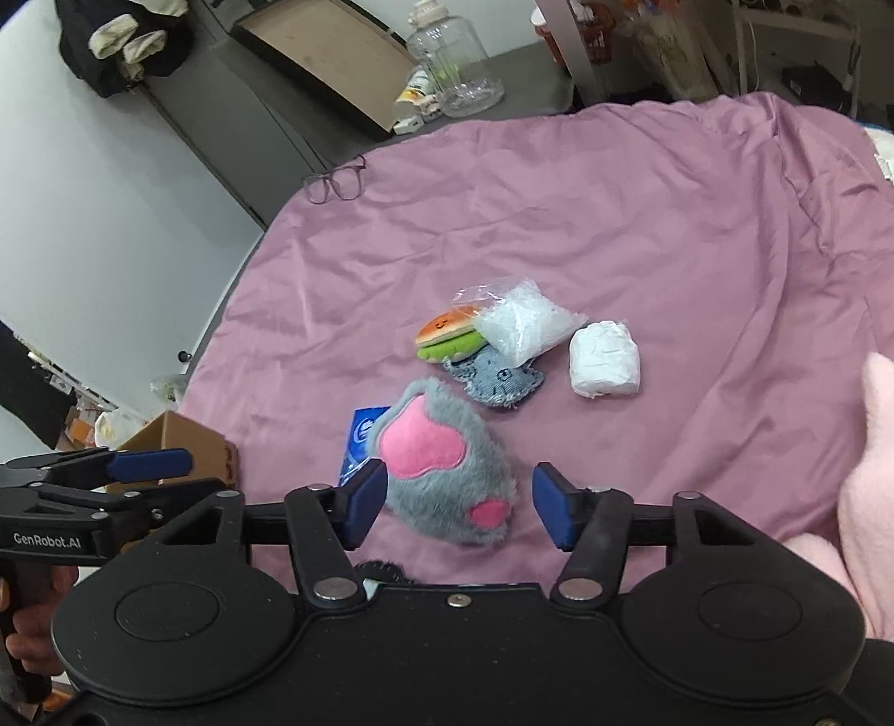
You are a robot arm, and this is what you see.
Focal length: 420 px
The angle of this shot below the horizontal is 51°.
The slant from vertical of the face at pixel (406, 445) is 77°.
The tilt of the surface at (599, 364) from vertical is 84°.
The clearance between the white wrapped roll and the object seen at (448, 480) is 5.7 cm.
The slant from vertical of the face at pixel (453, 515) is 31°.
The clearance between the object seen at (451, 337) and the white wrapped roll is 6.7 cm.
